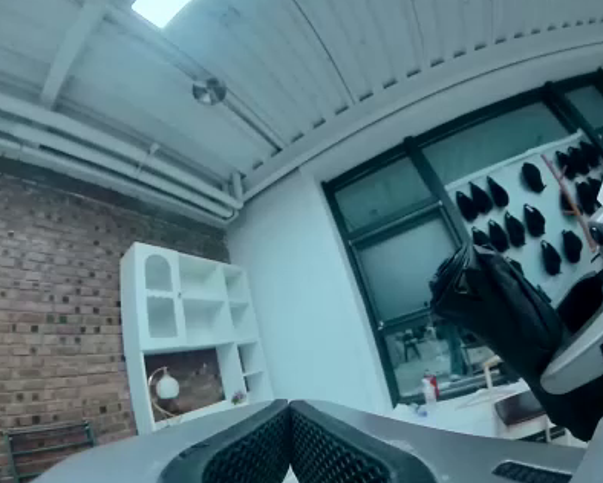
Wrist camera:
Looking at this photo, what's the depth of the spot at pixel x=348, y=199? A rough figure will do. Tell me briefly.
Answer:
Looks like 219cm.
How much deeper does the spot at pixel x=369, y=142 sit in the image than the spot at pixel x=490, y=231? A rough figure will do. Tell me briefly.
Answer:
Close to 45cm.
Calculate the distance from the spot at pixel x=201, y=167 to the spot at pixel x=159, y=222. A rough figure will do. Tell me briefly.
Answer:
That's roughly 65cm.
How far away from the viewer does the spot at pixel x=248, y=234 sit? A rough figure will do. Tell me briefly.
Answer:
Estimated at 221cm.
